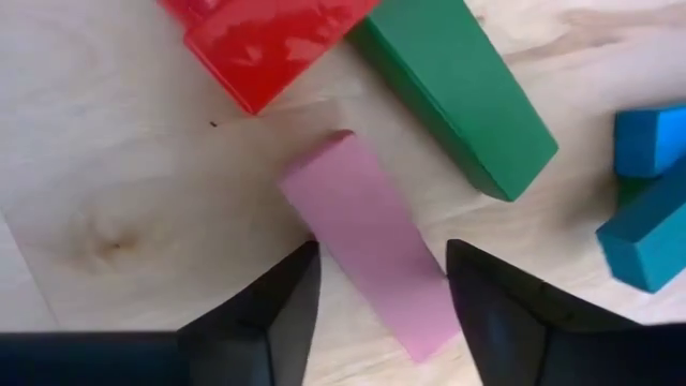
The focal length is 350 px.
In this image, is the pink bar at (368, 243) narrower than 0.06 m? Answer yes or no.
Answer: Yes
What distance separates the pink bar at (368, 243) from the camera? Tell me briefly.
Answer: Somewhere near 0.095 m.
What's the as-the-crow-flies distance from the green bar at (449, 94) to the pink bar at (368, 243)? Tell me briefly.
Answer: Approximately 0.044 m.
